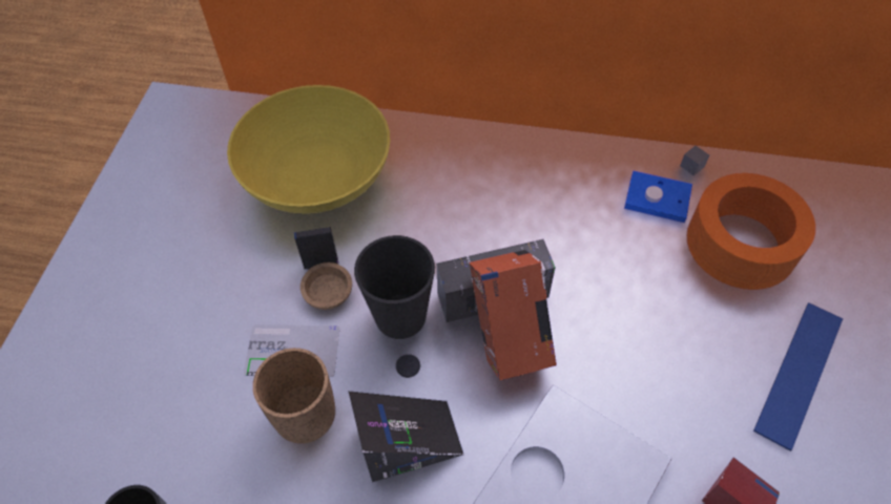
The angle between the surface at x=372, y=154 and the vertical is 45 degrees.
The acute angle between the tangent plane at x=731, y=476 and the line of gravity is 48 degrees.
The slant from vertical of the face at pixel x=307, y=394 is 90 degrees.
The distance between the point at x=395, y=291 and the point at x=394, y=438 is 171 millimeters.
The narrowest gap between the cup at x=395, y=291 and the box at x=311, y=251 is 58 millimeters.
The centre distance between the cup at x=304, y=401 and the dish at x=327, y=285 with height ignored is 130 millimeters.
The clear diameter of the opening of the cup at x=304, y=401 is 57 millimeters.
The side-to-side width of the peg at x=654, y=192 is 17 millimeters.
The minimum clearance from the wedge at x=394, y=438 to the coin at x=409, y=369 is 32 millimeters.
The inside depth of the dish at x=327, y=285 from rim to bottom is 10 millimeters.
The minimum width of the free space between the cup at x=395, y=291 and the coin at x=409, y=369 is 17 millimeters.
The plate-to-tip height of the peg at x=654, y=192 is 6 millimeters.
